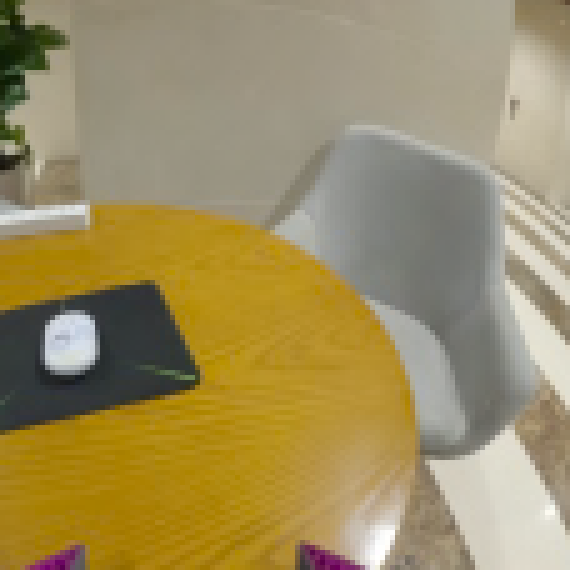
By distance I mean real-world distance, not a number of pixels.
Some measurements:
Pixel (467, 192) lies at a distance from pixel (237, 297) of about 86.0 cm.
The distance between the camera and pixel (332, 487) comes out to 36.1 cm.
The depth of pixel (137, 472) is 33.7 cm.
The actual distance between pixel (557, 467) and pixel (437, 302) is close to 115.5 cm.
